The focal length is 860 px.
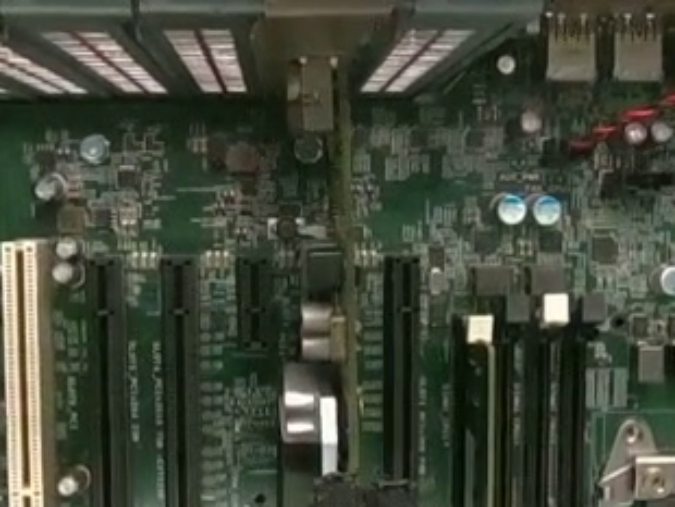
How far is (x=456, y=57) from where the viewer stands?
0.570ft

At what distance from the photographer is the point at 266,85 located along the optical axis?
0.698 feet

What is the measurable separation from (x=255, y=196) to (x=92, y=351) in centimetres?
6.3

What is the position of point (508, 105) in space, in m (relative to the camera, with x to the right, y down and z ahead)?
(0.048, -0.042, 0.242)

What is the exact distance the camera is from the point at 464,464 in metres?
0.241

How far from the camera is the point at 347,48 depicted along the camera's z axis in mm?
160

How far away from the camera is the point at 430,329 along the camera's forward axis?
0.801ft

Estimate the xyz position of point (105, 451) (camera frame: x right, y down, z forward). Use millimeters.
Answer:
(-65, 55, 236)

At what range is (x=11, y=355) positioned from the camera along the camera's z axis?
0.733 ft

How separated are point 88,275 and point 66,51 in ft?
0.275

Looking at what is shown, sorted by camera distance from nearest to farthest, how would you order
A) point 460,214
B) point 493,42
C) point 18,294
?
point 493,42 → point 18,294 → point 460,214

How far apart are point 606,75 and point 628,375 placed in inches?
3.37

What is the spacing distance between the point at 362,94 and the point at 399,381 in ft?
0.261

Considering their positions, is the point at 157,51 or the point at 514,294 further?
the point at 514,294

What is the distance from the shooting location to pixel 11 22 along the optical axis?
0.132m

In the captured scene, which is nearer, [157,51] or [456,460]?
[157,51]

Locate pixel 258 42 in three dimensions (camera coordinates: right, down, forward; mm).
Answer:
(-14, -37, 148)

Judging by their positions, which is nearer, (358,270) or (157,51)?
(157,51)

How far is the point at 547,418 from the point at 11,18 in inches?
7.06

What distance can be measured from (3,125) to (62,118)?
0.016 meters

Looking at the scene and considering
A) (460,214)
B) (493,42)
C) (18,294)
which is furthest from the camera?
(460,214)

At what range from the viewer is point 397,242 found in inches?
9.54

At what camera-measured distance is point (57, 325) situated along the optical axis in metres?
0.236
